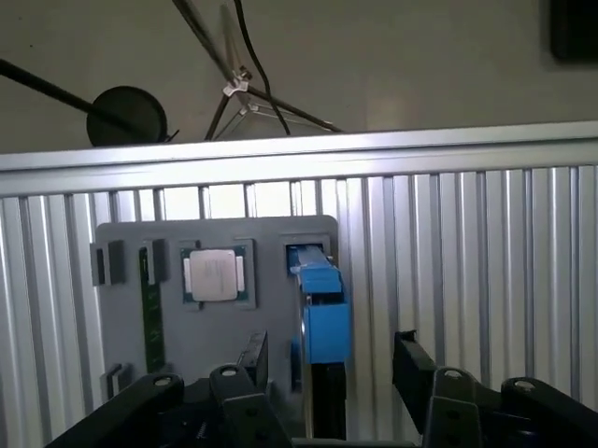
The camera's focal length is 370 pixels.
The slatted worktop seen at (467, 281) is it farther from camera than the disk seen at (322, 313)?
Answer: yes
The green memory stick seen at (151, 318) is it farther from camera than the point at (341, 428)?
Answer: yes
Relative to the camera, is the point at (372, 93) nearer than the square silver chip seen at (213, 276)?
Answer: no
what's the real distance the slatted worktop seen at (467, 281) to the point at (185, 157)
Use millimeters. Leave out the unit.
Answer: 263
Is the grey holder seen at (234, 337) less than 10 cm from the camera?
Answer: no
